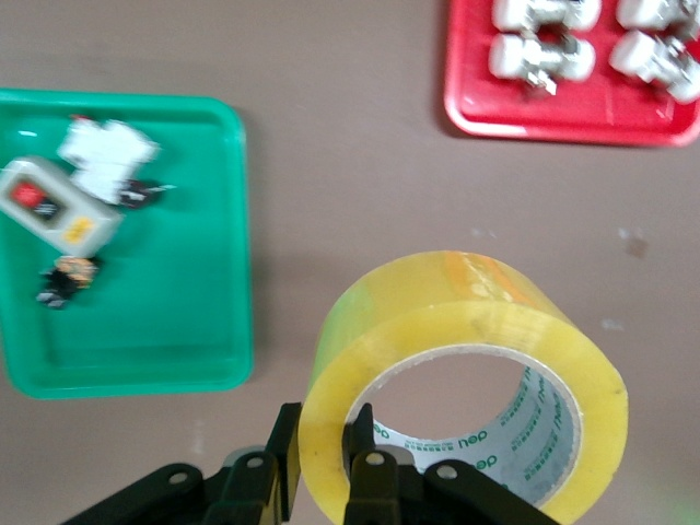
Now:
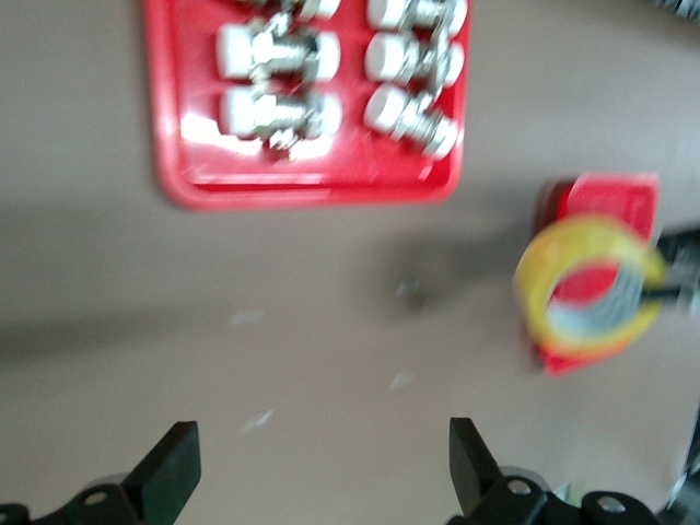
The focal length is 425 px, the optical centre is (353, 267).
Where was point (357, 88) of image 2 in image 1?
[609, 38]
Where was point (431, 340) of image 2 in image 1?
[649, 291]
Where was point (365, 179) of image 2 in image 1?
[604, 120]
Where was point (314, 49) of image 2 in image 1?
[578, 2]
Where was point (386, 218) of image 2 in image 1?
[619, 161]
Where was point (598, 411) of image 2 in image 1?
out of view
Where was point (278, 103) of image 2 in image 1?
[542, 47]
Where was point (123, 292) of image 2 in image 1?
[401, 196]
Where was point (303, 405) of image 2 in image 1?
hidden
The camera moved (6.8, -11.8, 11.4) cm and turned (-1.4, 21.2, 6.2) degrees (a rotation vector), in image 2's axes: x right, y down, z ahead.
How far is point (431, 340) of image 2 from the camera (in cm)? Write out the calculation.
Match in image 1: (649, 291)
Lens distortion: small
Without the rotation = (649, 291) rotated by (1.4, -21.2, -6.2) degrees = (457, 258)
Disparity in y = 258 - 340 = -82 px
Pixels from centre = 258 - 267 = -9 px
Depth = (focal length * move down - pixels from centre * move ahead) / disparity = (425 * (-11.8) - (-9) * 11.4) / (-82) = (-5015 - (-102.6)) / (-82) = -4912.4 / (-82) = 59.9 cm
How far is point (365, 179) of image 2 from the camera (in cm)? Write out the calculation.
Match in image 1: (604, 120)
Lens distortion: small
Without the rotation = (604, 120) rotated by (1.4, -21.2, -6.2) degrees = (409, 112)
Disparity in y = 112 - 179 = -67 px
Pixels from centre = 112 - 267 = -155 px
Depth = (focal length * move down - pixels from centre * move ahead) / disparity = (425 * (-11.8) - (-155) * 11.4) / (-67) = (-5015 - (-1767)) / (-67) = -3248 / (-67) = 48.5 cm
